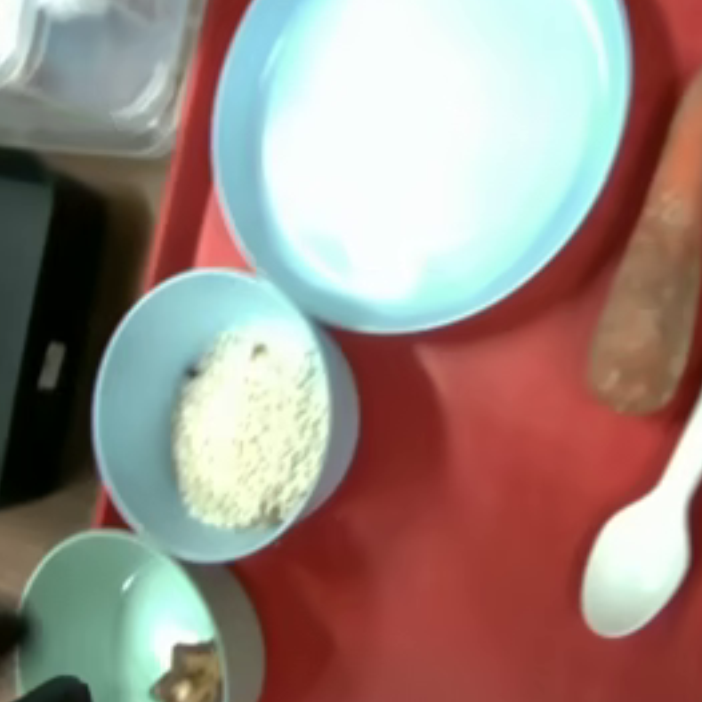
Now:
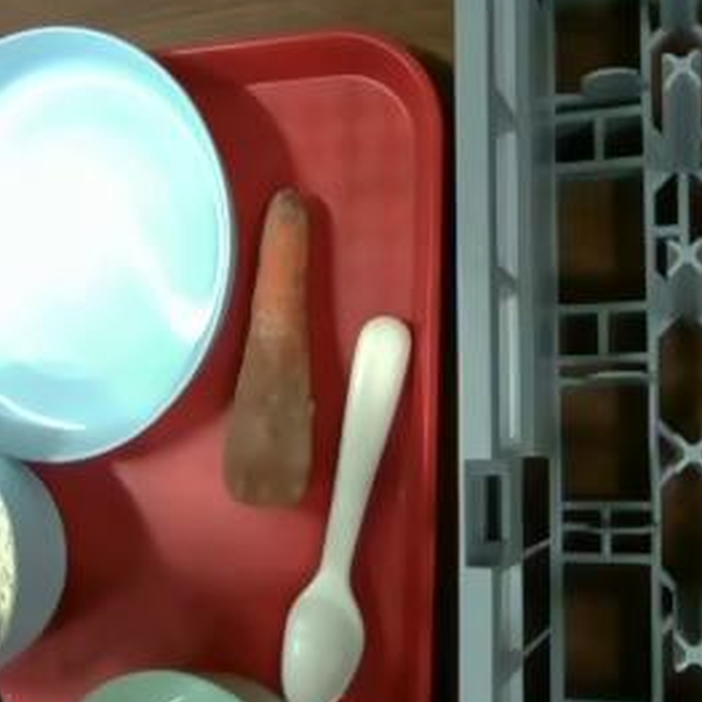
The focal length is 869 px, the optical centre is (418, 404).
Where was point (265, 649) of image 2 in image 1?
[569, 556]
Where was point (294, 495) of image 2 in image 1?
[661, 402]
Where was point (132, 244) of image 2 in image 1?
[512, 92]
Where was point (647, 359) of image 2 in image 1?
out of view
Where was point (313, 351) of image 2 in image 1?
out of view
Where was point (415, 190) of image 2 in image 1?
out of view
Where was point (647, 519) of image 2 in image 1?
out of view
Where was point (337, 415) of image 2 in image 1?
out of view
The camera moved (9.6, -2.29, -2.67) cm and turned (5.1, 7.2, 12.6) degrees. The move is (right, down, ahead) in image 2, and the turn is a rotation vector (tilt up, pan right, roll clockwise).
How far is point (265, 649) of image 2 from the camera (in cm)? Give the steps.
Same point in image 1: (569, 556)
Lens distortion: small
Without the rotation = (569, 556) rotated by (-5.1, -7.2, -12.6) degrees = (499, 608)
Shift in x = 499 - 265 = 234 px
Pixels from centre = 499 - 418 = 81 px
Depth = (focal length * move right - pixels from centre * move ahead) / shift = (869 * 9.6 - 81 * (-2.67)) / 234 = (8342.4 - (-216.27)) / 234 = 8558.67 / 234 = 36.6 cm
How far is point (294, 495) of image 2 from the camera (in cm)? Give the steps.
Same point in image 1: (661, 402)
Lens distortion: small
Without the rotation = (661, 402) rotated by (-5.1, -7.2, -12.6) degrees = (550, 438)
Shift in x = 550 - 294 = 256 px
Pixels from centre = 550 - 418 = 132 px
Depth = (focal length * move right - pixels from centre * move ahead) / shift = (869 * 9.6 - 132 * (-2.67)) / 256 = (8342.4 - (-352.44)) / 256 = 8694.84 / 256 = 34.0 cm
